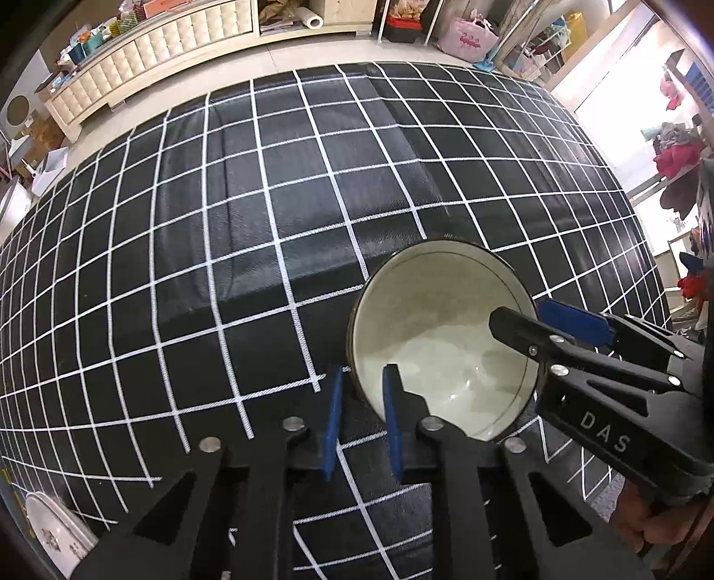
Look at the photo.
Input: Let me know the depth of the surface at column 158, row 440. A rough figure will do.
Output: 12 centimetres
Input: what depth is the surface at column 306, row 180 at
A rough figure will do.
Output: 18 centimetres
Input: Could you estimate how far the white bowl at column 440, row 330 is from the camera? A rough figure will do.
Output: 15 centimetres
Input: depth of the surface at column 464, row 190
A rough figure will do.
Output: 20 centimetres
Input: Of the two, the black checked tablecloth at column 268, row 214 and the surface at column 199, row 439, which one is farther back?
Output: the black checked tablecloth at column 268, row 214
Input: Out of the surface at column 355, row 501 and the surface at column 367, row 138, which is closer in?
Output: the surface at column 355, row 501
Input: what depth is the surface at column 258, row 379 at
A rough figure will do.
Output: 14 centimetres
